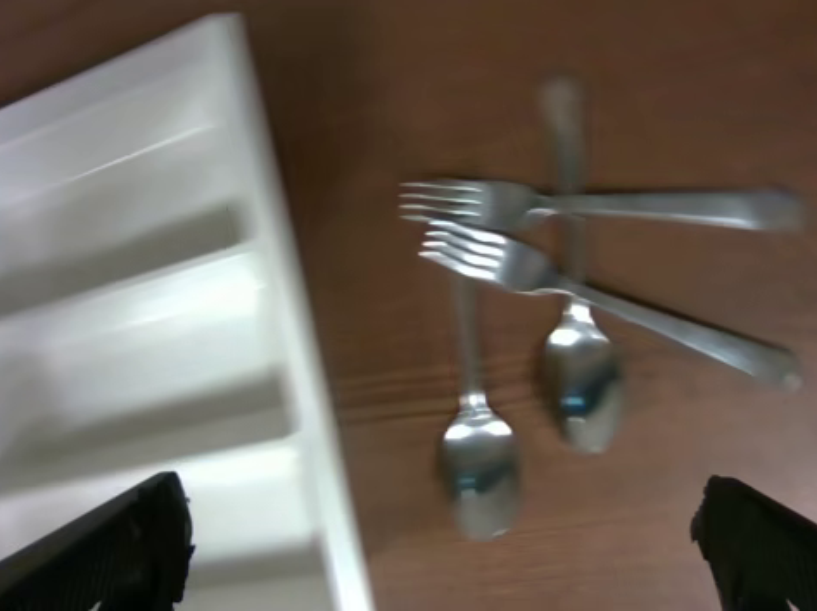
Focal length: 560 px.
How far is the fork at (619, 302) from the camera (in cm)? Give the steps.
Actual span ≈ 19.8 cm
Endpoints: (425, 234), (796, 365)
Span in pixels = sqrt((796 - 425)^2 + (365 - 234)^2) = 393 px
Depth = focal length * actual span / span in pixels = 560 * 19.8 / 393 = 28.2 cm
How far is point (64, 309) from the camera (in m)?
0.340
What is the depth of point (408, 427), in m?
0.318
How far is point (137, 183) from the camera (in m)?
0.354
